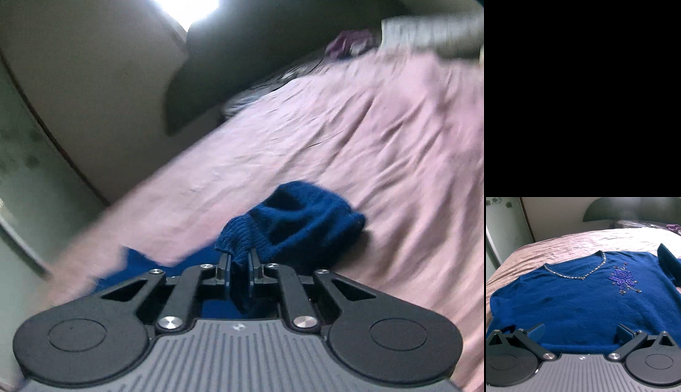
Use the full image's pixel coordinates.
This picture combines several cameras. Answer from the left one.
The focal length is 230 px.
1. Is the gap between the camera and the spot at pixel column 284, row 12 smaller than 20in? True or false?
False
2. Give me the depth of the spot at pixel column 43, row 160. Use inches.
About 43.9in
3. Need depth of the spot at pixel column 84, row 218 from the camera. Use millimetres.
About 1293mm
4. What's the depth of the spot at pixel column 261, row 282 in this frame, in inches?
About 3.6in
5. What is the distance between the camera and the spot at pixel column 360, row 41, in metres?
About 0.687m
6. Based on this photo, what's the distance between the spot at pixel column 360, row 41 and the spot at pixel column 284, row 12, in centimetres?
About 65.3cm
